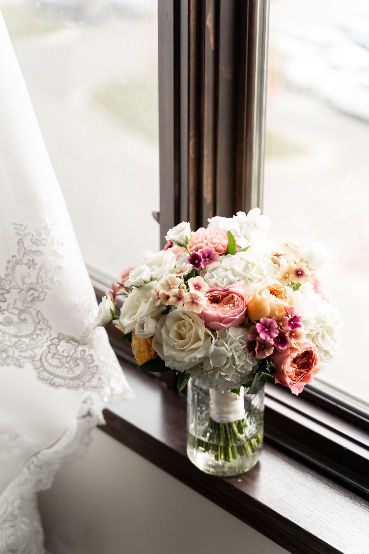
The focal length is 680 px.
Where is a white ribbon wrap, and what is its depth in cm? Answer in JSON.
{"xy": [227, 406], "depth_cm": 85.6}
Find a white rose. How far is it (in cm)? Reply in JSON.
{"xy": [182, 339], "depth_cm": 73.8}
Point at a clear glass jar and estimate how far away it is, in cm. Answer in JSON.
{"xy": [223, 430], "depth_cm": 87.3}
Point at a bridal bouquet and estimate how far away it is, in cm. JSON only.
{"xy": [228, 308], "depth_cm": 73.4}
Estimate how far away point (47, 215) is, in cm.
82.6
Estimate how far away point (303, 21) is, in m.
0.848
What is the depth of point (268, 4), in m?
0.876
